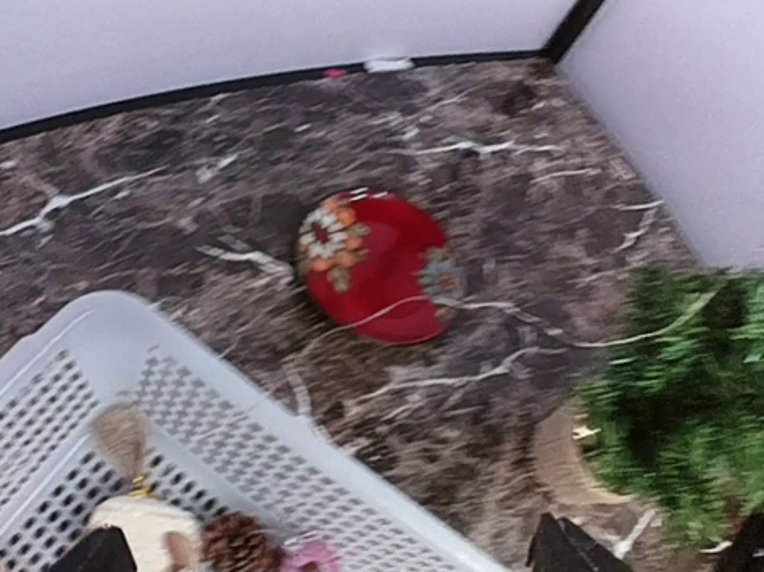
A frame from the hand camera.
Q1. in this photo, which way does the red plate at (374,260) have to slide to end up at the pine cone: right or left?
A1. Left

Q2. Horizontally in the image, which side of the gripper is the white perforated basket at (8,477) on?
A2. Left

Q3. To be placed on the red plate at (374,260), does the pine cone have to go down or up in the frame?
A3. Up

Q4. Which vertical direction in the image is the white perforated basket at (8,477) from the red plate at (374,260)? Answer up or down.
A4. Down

